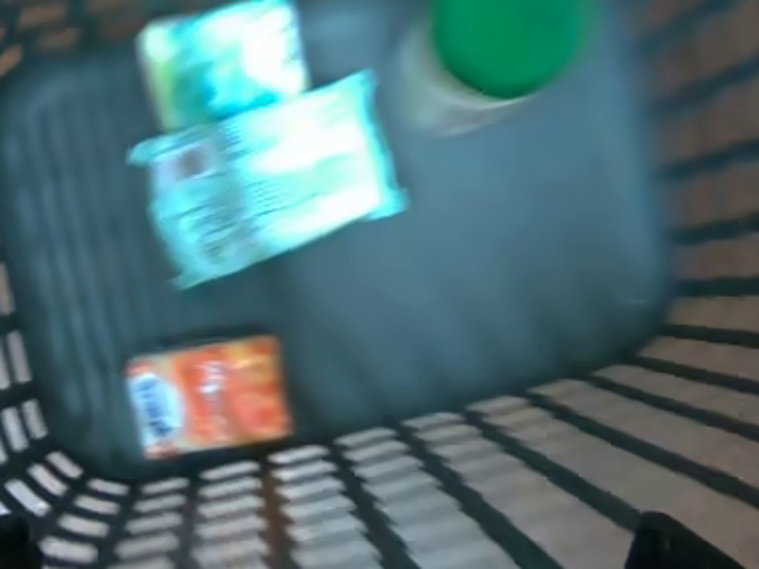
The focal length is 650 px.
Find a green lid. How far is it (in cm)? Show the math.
Pixel: (511, 7)
Edges: (433, 31), (585, 31)
Size in the image = 585 − 433 = 152 px
Real size ≈ 6.6 cm
Depth = focal length × real size / size in the image = 650 × 6.6 / 152 = 28.2 cm
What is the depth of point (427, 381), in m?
0.366
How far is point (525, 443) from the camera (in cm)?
28.3
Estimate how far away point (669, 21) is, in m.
0.329
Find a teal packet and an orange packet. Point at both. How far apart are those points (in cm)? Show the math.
Teal packet: pixel (275, 175), depth ≈ 33.8 cm
Orange packet: pixel (207, 393), depth ≈ 33.5 cm
Offset in the image plane ≈ 11.8 cm
Depth offset = 33.8 − 33.5 = 0.3 cm
Straight-line distance = √(offset in the image plane² + depth offset²) = √(11.8² + 0.3²) = 11.8 cm
